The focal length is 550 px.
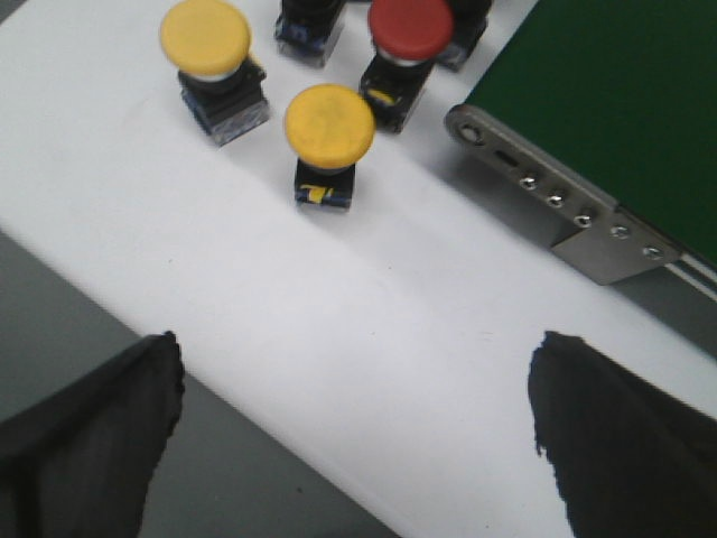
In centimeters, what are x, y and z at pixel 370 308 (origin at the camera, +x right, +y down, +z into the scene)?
(0.6, 3.3, 28.3)

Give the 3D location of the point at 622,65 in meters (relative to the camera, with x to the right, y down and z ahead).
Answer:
(0.121, -0.082, 0.255)

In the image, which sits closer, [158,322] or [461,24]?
[158,322]

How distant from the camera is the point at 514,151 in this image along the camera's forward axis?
240 millimetres

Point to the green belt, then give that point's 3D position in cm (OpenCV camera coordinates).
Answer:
[604, 101], at (11.0, -6.4, 24.9)

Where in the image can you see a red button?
(409, 28)

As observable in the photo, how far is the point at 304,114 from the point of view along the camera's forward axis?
0.229 metres

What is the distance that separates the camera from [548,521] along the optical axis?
265mm

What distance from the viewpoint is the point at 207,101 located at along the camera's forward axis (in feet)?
0.862

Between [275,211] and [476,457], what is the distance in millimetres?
160

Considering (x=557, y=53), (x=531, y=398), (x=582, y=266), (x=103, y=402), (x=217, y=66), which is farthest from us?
(x=582, y=266)

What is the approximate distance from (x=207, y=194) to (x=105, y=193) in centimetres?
5.1

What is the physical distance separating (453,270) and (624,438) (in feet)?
0.694

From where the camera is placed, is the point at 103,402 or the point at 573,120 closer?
the point at 103,402

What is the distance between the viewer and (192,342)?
10.64 inches

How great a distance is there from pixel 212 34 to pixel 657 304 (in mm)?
261

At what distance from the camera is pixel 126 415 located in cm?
8.8

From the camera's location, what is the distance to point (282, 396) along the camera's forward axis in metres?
0.268

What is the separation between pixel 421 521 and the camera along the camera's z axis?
259 millimetres
